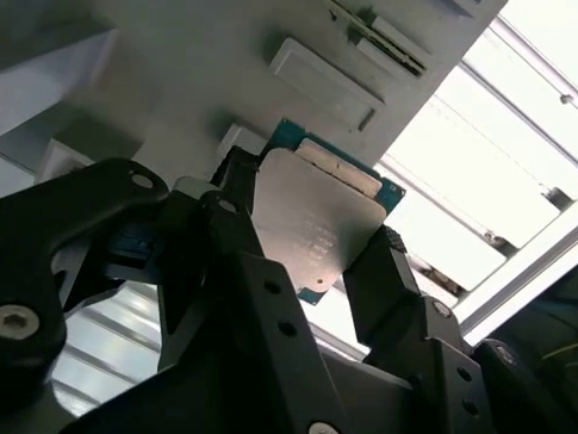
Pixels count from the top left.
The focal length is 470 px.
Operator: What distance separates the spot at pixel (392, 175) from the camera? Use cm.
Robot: approx. 26.1 centimetres
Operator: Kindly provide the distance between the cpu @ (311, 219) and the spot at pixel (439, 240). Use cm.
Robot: approx. 15.6 centimetres
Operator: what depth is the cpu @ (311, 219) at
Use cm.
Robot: approx. 14.9 centimetres
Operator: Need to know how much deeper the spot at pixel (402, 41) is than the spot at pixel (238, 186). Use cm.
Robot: approx. 7.3 centimetres
